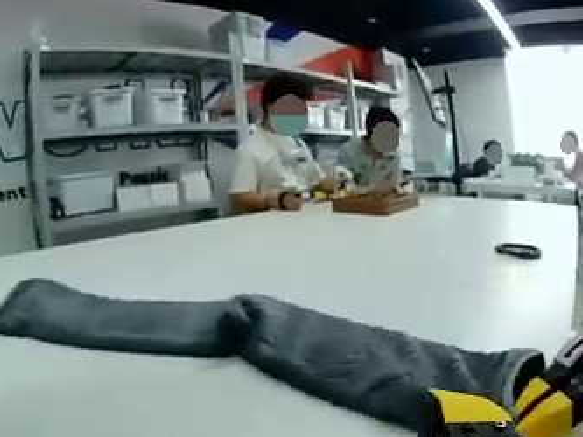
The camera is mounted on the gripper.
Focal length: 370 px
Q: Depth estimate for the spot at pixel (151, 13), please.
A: about 2.78 meters
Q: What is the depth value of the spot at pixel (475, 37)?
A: about 4.75 meters
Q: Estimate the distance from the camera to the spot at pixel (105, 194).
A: about 2.27 meters
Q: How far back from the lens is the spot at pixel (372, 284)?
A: about 0.60 meters
